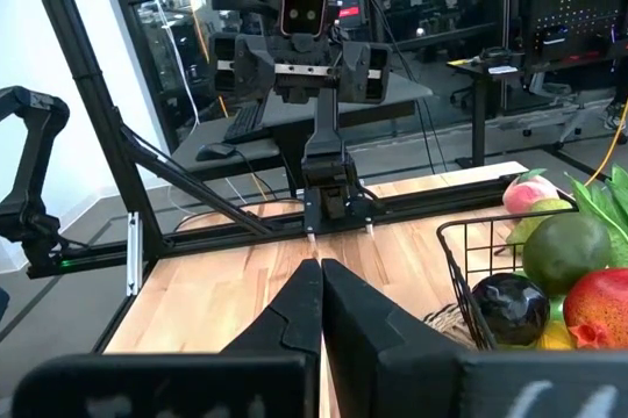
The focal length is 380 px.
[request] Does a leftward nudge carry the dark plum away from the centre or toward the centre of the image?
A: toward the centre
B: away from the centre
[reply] A
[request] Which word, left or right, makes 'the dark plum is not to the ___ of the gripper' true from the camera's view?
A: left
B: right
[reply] A
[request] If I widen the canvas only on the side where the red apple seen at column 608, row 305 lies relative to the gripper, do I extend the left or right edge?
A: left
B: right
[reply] B
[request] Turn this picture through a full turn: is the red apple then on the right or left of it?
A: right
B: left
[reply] A
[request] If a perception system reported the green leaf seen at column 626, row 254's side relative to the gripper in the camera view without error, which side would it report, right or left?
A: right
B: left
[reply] A
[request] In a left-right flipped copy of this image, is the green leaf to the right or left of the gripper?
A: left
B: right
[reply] A
